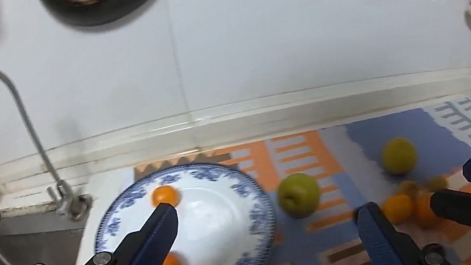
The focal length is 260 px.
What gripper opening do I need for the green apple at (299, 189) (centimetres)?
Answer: approx. 4.5 centimetres
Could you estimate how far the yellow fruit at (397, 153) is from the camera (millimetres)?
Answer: approx. 300 millimetres
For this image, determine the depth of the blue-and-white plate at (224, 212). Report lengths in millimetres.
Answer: approx. 289 millimetres
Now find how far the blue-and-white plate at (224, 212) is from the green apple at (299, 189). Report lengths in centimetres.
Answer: approx. 9.3 centimetres
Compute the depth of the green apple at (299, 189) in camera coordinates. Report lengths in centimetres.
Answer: approx. 26.3 centimetres
